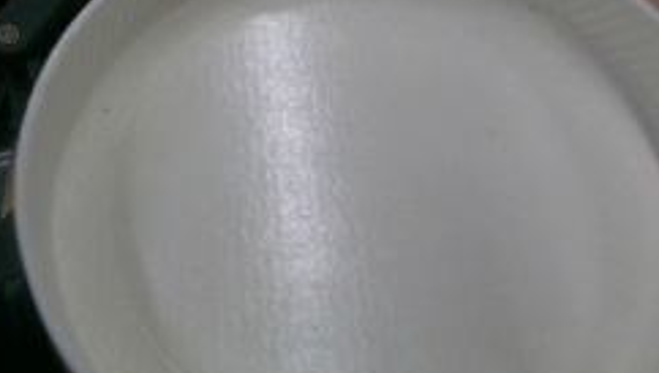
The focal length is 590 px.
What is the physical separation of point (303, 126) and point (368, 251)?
0.02 metres

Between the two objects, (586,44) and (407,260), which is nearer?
(407,260)

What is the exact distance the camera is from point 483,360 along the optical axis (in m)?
0.08

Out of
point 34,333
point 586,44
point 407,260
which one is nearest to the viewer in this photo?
point 34,333

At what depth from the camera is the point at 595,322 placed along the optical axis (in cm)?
8.6

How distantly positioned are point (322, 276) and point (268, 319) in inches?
0.40

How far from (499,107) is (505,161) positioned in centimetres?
1.1

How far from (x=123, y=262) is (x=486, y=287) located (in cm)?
5.2

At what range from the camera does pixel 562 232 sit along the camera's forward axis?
3.64 inches

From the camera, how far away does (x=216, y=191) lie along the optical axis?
3.52 inches

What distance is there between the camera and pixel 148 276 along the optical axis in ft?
0.27

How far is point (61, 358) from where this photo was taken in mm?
63

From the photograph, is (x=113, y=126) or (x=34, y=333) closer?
(x=34, y=333)

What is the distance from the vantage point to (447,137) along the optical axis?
99 mm

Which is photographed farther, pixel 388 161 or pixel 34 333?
pixel 388 161

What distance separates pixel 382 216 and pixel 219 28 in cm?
4.7

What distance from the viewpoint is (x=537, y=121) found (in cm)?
10.2

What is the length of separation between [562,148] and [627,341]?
3.1 cm

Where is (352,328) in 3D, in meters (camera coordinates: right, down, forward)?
(0.003, 0.020, 0.083)

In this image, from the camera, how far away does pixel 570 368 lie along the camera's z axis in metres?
0.08

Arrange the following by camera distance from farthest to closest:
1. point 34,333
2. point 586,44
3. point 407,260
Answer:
point 586,44
point 407,260
point 34,333

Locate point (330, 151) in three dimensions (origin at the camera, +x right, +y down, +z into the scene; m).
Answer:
(0.000, -0.006, 0.095)

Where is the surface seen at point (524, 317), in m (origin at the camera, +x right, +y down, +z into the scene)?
(0.027, 0.018, 0.086)
